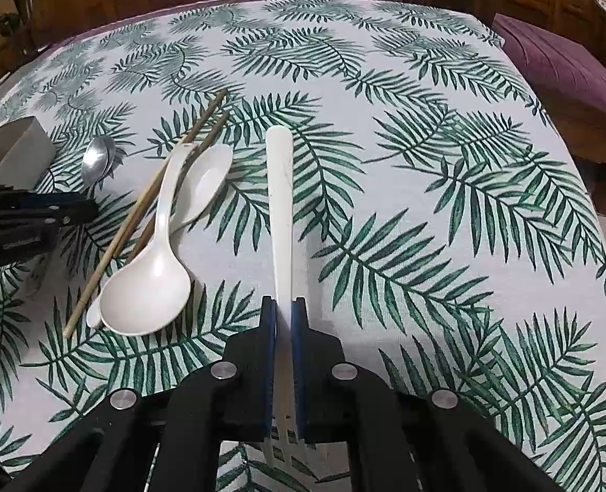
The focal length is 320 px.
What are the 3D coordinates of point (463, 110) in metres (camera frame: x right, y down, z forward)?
(0.159, -0.129, 0.266)

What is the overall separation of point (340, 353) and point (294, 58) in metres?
0.356

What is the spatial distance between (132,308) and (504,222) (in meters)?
0.246

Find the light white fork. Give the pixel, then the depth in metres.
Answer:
(280,211), 0.136 metres

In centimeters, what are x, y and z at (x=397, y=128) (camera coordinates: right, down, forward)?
(8.1, -9.8, 25.1)

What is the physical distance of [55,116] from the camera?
344 millimetres

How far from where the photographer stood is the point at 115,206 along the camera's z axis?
227 mm

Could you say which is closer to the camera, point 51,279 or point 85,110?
point 51,279

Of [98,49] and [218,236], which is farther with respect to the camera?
[98,49]

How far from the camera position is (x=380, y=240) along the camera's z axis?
19.5 cm

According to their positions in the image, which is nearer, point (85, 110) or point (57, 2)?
point (85, 110)

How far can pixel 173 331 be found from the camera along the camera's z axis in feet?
0.559

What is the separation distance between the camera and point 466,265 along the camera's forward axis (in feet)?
0.592

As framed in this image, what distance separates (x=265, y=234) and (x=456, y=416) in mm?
160

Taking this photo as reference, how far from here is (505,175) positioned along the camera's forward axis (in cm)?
21.9

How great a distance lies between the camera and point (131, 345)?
0.544 feet

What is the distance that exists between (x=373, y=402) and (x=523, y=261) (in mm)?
169

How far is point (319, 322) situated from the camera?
0.557 feet
